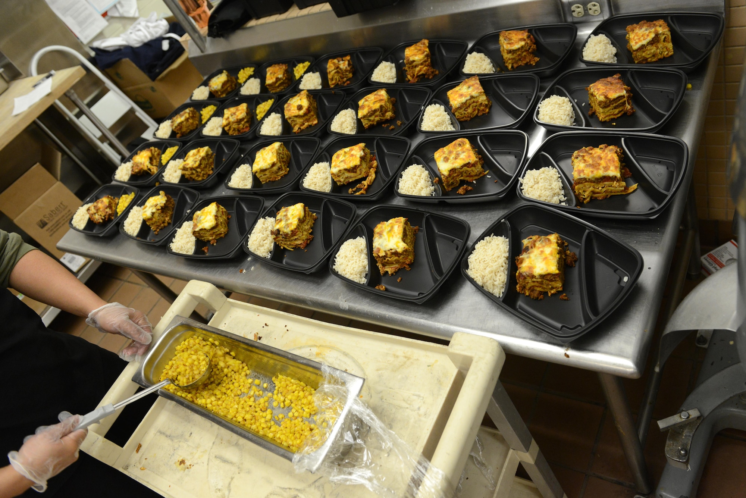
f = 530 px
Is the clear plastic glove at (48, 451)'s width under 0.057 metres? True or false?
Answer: false
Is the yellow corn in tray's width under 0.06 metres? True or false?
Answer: false
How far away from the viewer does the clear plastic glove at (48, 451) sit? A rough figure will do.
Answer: ~1.1 metres
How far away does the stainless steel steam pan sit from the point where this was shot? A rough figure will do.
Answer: ~1.2 metres
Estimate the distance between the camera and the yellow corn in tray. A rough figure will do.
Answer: ~1.2 metres
